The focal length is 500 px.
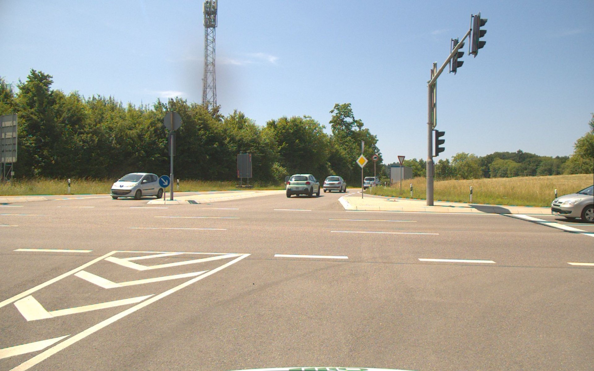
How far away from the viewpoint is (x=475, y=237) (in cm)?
1336

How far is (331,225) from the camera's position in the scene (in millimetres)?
15857

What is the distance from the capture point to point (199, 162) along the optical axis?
62.2m

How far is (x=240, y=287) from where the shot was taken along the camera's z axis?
7.22 meters

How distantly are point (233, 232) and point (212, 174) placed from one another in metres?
49.6

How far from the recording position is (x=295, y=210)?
21243 mm

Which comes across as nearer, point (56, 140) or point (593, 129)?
point (56, 140)

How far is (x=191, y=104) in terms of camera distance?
64674mm

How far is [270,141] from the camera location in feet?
239

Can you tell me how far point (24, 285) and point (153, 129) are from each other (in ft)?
168

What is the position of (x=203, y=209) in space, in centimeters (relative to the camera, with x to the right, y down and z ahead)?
(-414, 109, 2107)

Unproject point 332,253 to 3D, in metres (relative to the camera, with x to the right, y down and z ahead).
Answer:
(0.63, 1.42, 10.53)

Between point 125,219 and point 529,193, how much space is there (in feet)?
86.4

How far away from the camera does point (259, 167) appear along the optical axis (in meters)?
74.3

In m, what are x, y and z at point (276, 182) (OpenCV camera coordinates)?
(-3.80, 0.02, 75.66)

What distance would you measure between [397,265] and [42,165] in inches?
1906

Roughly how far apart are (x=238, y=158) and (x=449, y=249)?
50.6 meters

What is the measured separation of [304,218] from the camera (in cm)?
1798

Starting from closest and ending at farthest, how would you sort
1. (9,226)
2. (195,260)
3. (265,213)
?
1. (195,260)
2. (9,226)
3. (265,213)

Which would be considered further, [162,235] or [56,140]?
[56,140]

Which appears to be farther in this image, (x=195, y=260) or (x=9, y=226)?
(x=9, y=226)

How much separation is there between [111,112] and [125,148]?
5921 mm

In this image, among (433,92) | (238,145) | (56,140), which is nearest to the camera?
(433,92)
